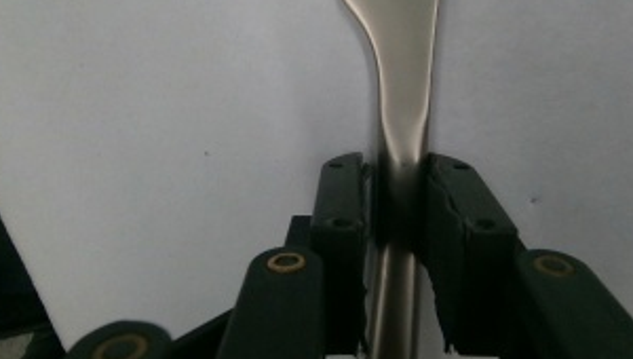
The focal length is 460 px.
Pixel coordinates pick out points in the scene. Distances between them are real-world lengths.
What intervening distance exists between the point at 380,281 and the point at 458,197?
0.084 feet

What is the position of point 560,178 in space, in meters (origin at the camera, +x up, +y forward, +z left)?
(0.000, 0.103, -0.057)

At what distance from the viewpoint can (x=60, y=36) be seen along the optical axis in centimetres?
10.1

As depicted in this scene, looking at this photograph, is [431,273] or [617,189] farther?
[617,189]

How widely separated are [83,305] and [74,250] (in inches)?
0.54

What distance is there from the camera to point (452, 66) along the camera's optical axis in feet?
0.322

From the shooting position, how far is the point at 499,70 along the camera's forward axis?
3.86 inches

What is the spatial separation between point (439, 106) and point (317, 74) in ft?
0.092

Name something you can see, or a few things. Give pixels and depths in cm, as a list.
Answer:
- metal knife [397, 30]: 9.5 cm

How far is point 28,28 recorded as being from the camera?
0.101m

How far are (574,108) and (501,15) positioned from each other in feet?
0.090

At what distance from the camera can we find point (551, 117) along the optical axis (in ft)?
0.328

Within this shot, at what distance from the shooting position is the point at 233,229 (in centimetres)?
10.9

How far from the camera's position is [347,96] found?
3.96 inches

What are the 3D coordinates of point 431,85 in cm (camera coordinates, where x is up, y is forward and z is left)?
(2.1, 9.8, -2.5)

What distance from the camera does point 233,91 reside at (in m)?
0.102

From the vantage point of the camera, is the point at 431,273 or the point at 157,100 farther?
the point at 157,100
